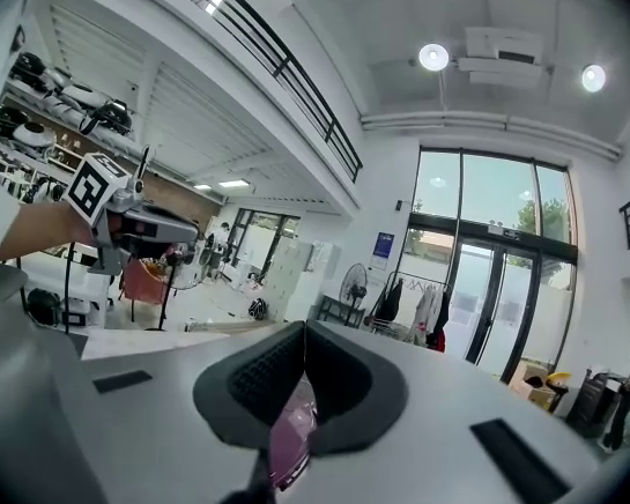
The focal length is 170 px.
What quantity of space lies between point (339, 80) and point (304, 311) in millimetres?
4696

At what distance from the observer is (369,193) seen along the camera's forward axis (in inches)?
136.67

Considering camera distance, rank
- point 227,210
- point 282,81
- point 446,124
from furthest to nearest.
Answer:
point 227,210 > point 446,124 > point 282,81

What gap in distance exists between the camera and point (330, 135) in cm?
256.6

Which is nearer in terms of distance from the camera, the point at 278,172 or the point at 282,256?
the point at 278,172

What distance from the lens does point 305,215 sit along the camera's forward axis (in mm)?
4235

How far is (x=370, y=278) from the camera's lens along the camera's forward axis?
3.091m

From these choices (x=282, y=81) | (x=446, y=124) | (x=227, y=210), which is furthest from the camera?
(x=227, y=210)

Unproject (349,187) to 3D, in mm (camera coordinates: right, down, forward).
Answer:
(632, -1150, 2987)

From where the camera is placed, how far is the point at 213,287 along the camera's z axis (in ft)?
13.080

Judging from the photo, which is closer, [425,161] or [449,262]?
[449,262]

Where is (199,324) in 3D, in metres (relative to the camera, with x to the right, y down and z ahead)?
(-1.619, 1.052, 2.119)

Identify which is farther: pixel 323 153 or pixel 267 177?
pixel 267 177

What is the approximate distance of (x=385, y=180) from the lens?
335.0 centimetres

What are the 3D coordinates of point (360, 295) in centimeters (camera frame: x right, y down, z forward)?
(64.5, 62.4, 244.8)

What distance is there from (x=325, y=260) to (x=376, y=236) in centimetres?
107.2

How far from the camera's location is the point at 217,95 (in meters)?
1.132

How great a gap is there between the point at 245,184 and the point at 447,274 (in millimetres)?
4110

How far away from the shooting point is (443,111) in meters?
2.392

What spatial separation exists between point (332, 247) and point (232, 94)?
2790 millimetres

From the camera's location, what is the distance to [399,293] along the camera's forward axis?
8.778 ft

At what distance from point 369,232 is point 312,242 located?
1.293m

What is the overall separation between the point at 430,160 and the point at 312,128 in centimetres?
288.5
